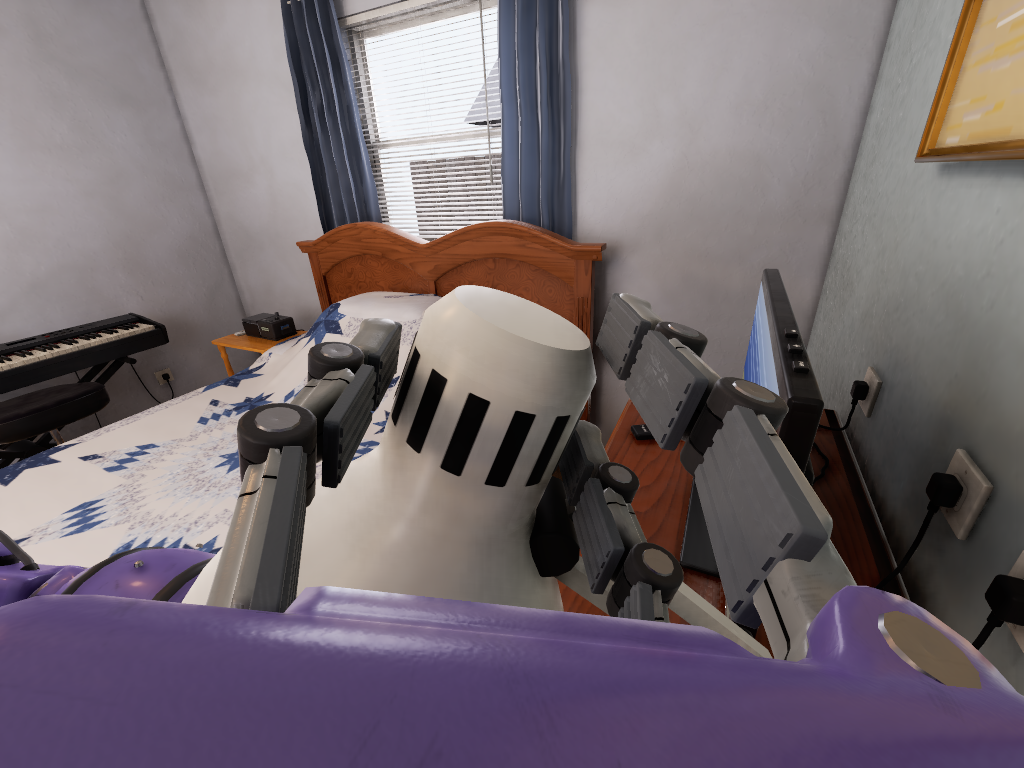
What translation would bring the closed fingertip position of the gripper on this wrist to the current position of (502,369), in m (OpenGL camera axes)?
(0.004, 0.006, 0.029)

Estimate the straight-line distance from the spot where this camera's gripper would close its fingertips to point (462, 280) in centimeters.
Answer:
194.1

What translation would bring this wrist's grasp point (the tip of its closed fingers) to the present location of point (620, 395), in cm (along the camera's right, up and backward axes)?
(52.3, -5.3, -189.2)

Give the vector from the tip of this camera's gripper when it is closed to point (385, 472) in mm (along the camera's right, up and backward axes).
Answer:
(-37, -28, 1)

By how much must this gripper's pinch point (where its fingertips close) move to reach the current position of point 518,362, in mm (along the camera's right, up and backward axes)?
(8, 8, 28)

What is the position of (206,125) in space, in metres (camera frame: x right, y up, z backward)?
(-1.778, 1.505, -2.494)

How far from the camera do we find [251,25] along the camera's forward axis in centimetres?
209.6

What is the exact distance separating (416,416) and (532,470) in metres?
0.040

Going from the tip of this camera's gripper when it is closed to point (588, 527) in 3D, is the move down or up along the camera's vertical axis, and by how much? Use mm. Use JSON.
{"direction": "down", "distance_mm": 44}

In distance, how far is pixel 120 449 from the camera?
1437mm

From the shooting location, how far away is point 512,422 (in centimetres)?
12.3

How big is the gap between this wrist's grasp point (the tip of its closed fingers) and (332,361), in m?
0.053

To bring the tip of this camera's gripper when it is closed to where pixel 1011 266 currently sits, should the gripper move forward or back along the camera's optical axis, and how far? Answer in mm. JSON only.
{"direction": "forward", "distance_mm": 380}

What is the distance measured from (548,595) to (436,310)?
0.403 feet

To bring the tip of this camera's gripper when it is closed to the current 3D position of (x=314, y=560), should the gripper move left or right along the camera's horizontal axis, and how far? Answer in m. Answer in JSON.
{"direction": "left", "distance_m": 0.061}

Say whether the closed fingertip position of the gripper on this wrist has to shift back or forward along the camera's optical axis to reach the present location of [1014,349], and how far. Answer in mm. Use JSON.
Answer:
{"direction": "forward", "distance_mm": 351}

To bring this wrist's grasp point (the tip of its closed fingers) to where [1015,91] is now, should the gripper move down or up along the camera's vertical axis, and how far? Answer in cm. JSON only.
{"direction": "up", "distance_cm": 36.8}

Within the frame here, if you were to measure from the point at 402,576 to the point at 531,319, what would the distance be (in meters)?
0.093

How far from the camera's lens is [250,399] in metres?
1.737

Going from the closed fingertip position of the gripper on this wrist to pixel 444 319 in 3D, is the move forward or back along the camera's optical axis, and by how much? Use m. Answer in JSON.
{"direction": "back", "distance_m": 0.019}
